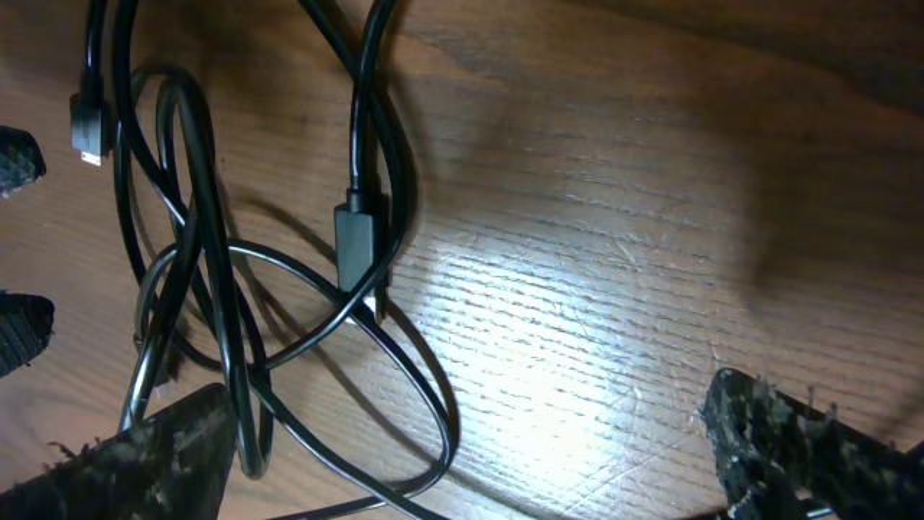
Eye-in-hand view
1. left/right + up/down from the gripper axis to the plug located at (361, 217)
Left 2.7 cm; up 2.6 cm
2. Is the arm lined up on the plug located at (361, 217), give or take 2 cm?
No
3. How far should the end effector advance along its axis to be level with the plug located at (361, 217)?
5.4 cm
